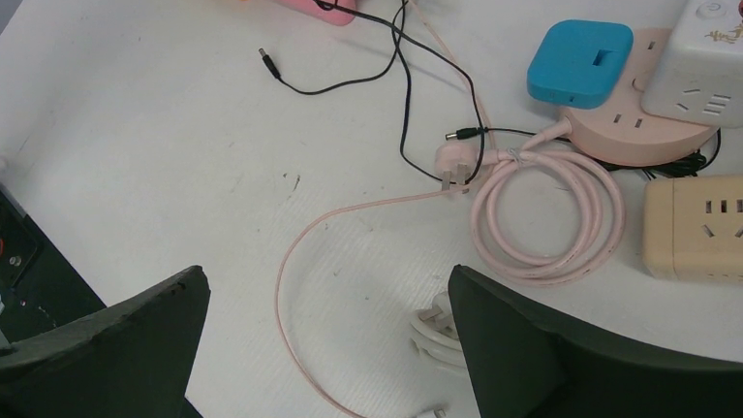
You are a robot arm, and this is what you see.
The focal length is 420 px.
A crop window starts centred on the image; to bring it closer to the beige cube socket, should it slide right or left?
right
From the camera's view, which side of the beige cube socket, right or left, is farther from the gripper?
right
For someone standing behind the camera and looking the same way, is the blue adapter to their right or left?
right
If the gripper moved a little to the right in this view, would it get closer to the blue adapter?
yes
